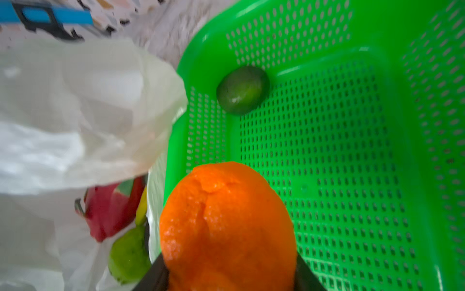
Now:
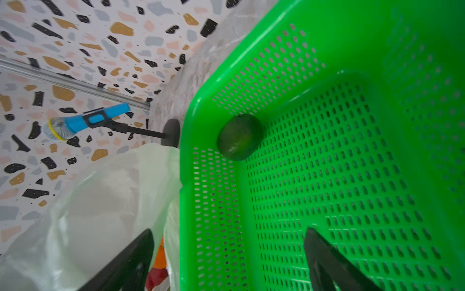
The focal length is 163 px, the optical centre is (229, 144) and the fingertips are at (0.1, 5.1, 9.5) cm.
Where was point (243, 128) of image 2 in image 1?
[254, 78]
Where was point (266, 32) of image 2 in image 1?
out of view
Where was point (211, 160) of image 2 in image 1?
[207, 107]
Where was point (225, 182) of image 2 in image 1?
[217, 135]
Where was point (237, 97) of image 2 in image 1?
[249, 45]
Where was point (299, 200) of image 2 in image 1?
[293, 161]
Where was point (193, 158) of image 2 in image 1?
[190, 98]
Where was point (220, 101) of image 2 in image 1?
[233, 42]
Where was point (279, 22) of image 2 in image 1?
out of view
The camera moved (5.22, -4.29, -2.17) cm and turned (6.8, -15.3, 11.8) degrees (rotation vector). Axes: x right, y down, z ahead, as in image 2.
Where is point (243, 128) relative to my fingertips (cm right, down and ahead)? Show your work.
In image 1: (254, 78)
Lens distortion: small
Without the rotation = (254, 78) rotated by (-6.8, 15.3, -11.8) degrees = (286, 88)
Shift in x = 286 - 243 = 43 px
Pixels from centre = 286 - 229 = 57 px
Depth = (focal length × move right - pixels from centre × move ahead) / shift = (163 × 5.22 - 57 × (-2.17)) / 43 = (850.86 - (-123.69)) / 43 = 974.55 / 43 = 22.7 cm
Right of the camera = (x - centre x) × depth / focal length = (243 - 229) × 22.7 / 163 = 1.9 cm
Down from the camera = (y - centre y) × depth / focal length = (128 - 144) × 22.7 / 163 = -2.2 cm
From the fingertips = (right, down, depth) - fingertips = (1.9, -2.2, 22.7) - (0.1, 5.1, 9.5) = (1.8, -7.3, 13.2) cm
Would the fingertips close on that exact spot? no
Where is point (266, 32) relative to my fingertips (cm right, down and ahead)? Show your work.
In image 1: out of view, so can't triangulate
Depth by eye ≈ 15.8 cm
Right of the camera ≈ 3.6 cm
Down from the camera ≈ -10.1 cm
From the fingertips = (right, down, depth) - fingertips = (3.6, -10.1, 15.8) - (0.1, 5.1, 9.5) = (3.5, -15.2, 6.3) cm
Would the fingertips close on that exact spot? no
